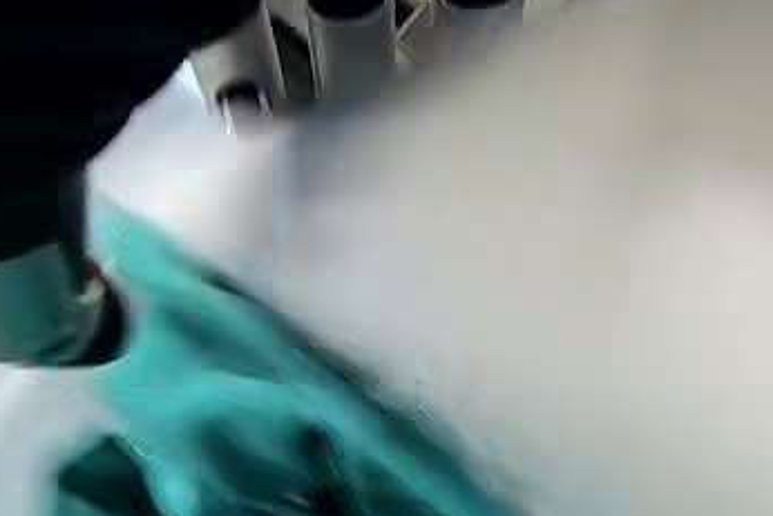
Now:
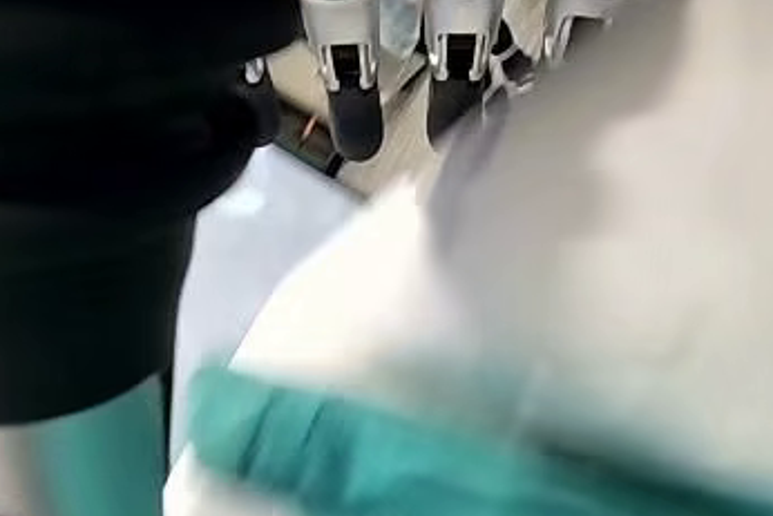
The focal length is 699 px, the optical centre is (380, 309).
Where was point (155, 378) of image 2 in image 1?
on the gripper
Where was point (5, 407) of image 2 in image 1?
on the gripper
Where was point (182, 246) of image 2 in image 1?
on the gripper
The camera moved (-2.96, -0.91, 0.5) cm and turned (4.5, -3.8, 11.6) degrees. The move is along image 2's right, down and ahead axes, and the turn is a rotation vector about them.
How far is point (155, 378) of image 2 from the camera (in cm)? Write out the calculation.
Same point in image 1: it moves with the camera, so can't triangulate
Depth by eye ≈ 6.8 cm
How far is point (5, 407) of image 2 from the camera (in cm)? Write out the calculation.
Same point in image 1: it moves with the camera, so can't triangulate
Depth by eye ≈ 6.0 cm
